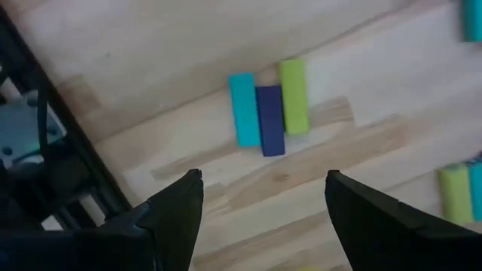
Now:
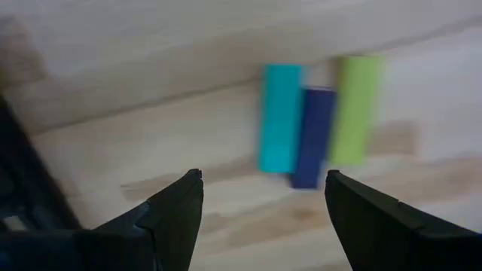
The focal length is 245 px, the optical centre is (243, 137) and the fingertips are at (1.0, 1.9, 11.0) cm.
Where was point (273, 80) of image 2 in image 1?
[234, 86]
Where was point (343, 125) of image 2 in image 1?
[289, 106]
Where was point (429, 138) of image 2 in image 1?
[359, 107]
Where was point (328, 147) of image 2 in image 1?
[285, 123]
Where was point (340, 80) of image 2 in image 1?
[280, 77]
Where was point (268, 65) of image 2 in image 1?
[230, 76]
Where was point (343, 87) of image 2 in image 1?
[282, 82]
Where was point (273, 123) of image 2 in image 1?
[240, 113]
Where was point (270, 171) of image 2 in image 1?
[246, 146]
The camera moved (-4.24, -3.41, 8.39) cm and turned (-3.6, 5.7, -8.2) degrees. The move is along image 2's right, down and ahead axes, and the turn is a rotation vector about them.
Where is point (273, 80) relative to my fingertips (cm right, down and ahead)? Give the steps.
Same point in image 1: (234, 86)
Lens distortion: small
With the camera's turn undone = (234, 86) rotated by (3.6, -5.7, 8.2) degrees = (218, 67)
Shift in x = 218 − 273 = -55 px
Pixels from centre = 218 − 243 = -25 px
Depth = (focal length × move right − pixels from centre × move ahead) ÷ shift = (245 × (-4.24) − (-25) × 8.39) ÷ (-55) = (-1038.8 − (-209.75)) ÷ (-55) = -829.05 ÷ (-55) = 15.1 cm
Right of the camera = (x − centre x) × depth ÷ focal length = (273 − 243) × 15.1 ÷ 245 = 1.8 cm
Down from the camera = (y − centre y) × depth ÷ focal length = (80 − 137) × 15.1 ÷ 245 = -3.5 cm
Offset = (right, down, depth) − fingertips = (1.8, -3.5, 15.1) − (1.0, 1.9, 11.0) = (0.8, -5.4, 4.1) cm
Would closing now pinch that exact spot? no
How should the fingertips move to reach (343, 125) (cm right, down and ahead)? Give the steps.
Same point in image 1: (289, 106)
Lens distortion: small
With the camera's turn undone = (289, 106) rotated by (3.6, -5.7, 8.2) degrees = (270, 96)
Shift in x = 270 − 343 = -73 px
Pixels from centre = 270 − 243 = 27 px
Depth = (focal length × move right − pixels from centre × move ahead) ÷ shift = (245 × (-4.24) − 27 × 8.39) ÷ (-73) = (-1038.8 − 226.53) ÷ (-73) = -1265.33 ÷ (-73) = 17.3 cm
Right of the camera = (x − centre x) × depth ÷ focal length = (343 − 243) × 17.3 ÷ 245 = 7.1 cm
Down from the camera = (y − centre y) × depth ÷ focal length = (125 − 137) × 17.3 ÷ 245 = -0.8 cm
Offset = (right, down, depth) − fingertips = (7.1, -0.8, 17.3) − (1.0, 1.9, 11.0) = (6.1, -2.7, 6.3) cm
Would closing now pinch that exact spot? no
